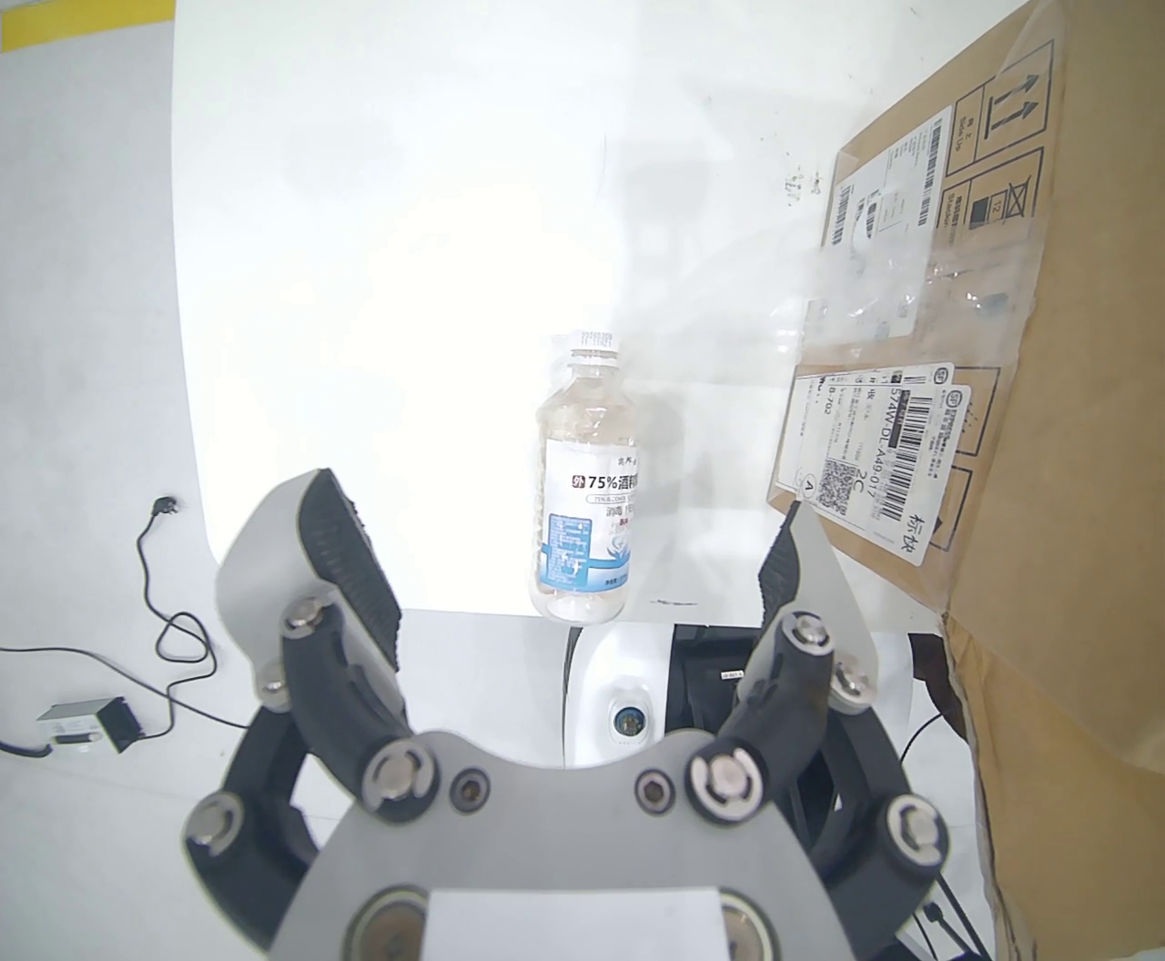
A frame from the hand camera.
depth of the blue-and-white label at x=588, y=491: 0.251 meters
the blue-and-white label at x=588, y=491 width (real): 0.052 meters
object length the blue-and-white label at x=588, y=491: 0.089 meters
